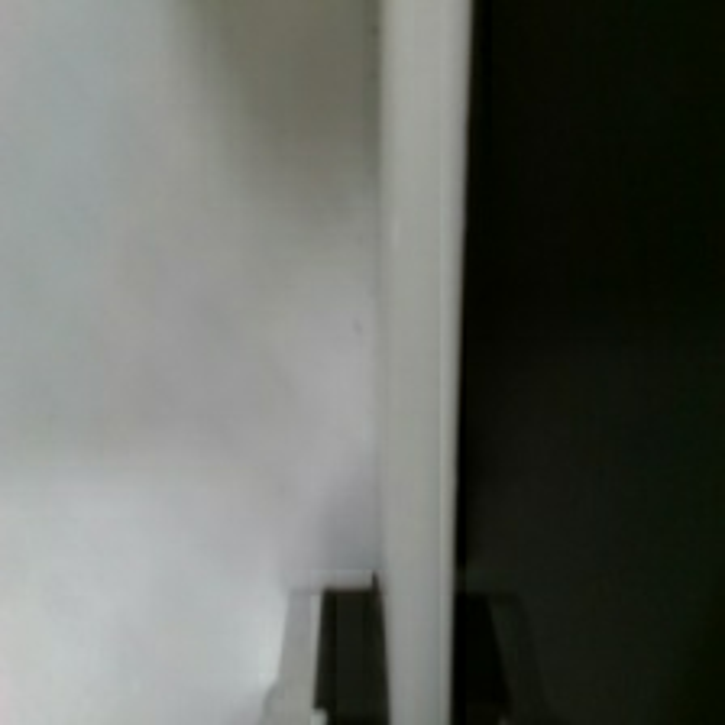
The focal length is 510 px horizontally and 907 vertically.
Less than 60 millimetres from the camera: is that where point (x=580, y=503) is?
Nope.
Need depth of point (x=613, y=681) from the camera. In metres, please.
Around 0.105 metres.
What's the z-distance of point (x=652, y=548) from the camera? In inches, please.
Around 3.9 inches.
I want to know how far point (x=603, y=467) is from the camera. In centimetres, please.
Around 9.5 centimetres.
